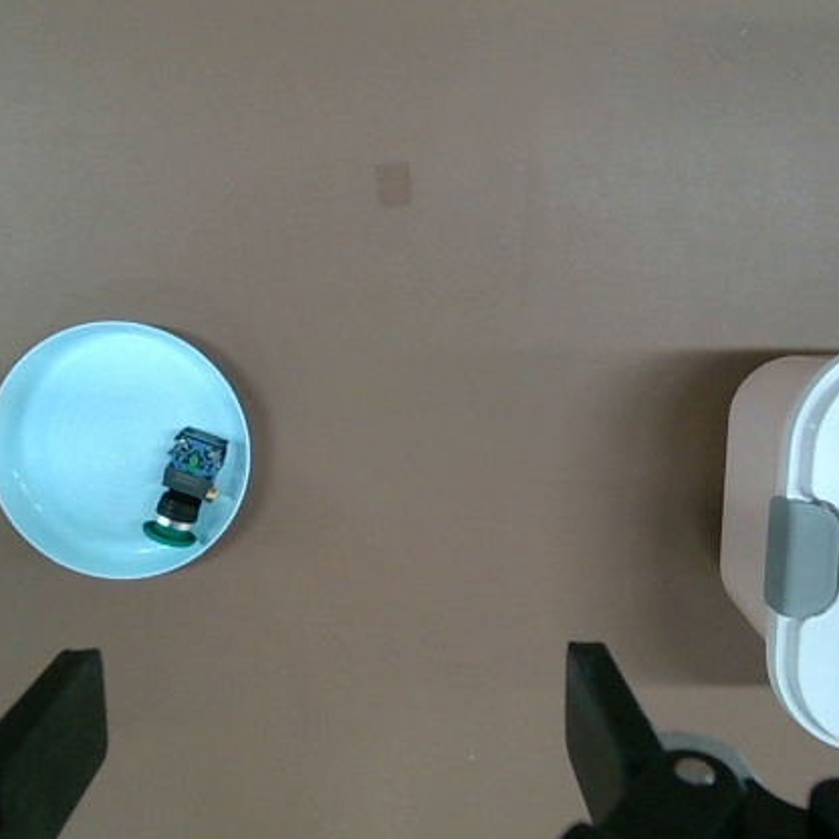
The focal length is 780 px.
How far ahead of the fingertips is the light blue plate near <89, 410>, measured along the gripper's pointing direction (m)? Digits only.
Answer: 0.395
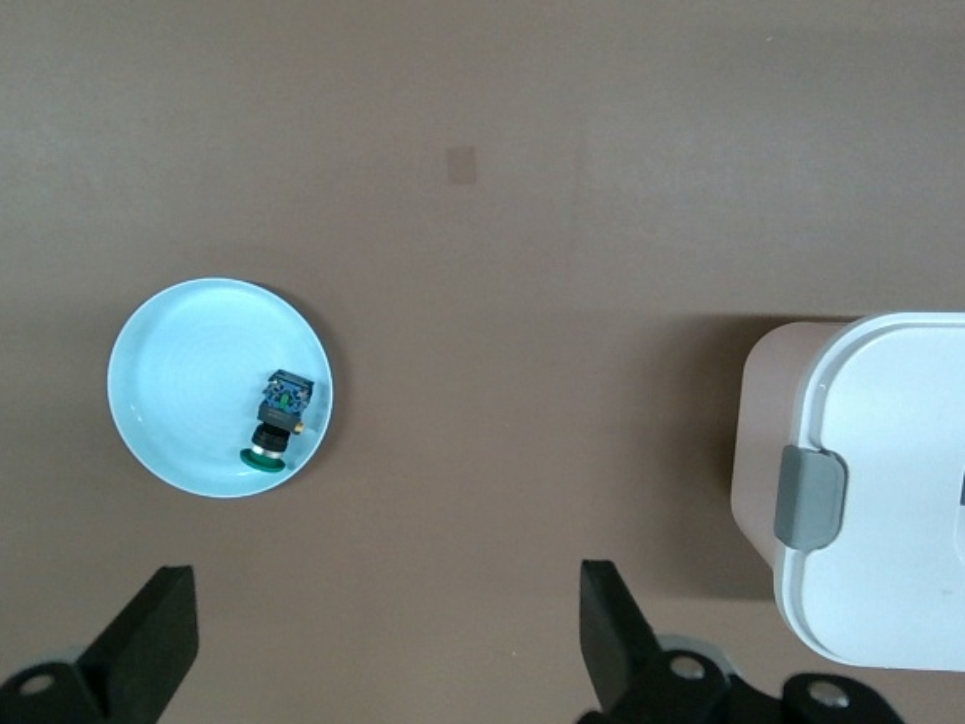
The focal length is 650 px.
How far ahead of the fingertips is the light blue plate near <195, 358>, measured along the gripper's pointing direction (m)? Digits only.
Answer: 0.382
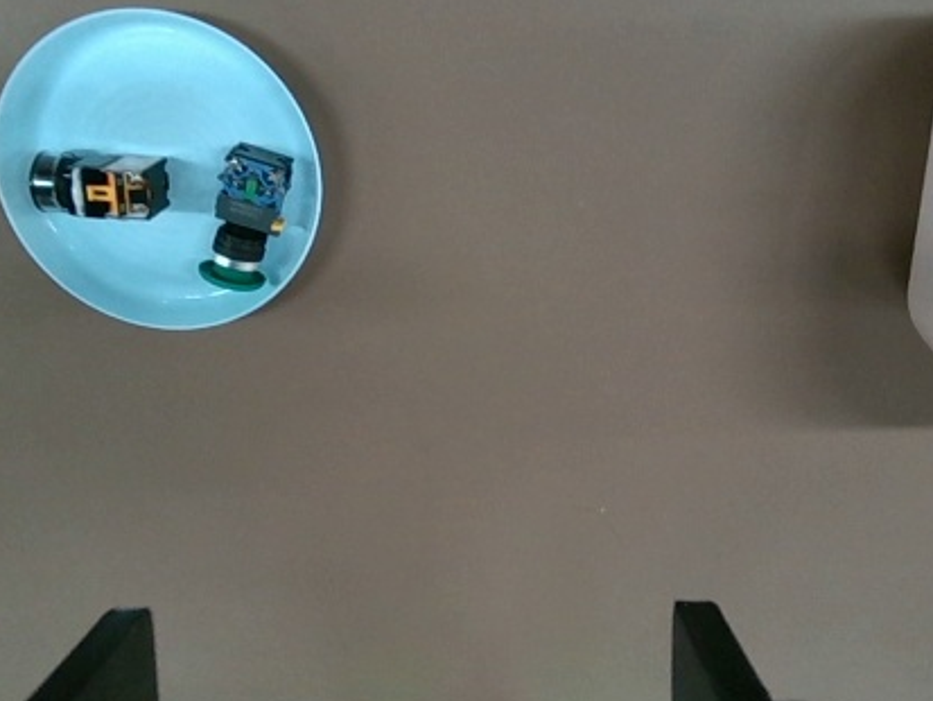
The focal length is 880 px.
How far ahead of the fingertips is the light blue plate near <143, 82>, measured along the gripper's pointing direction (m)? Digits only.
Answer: 0.337
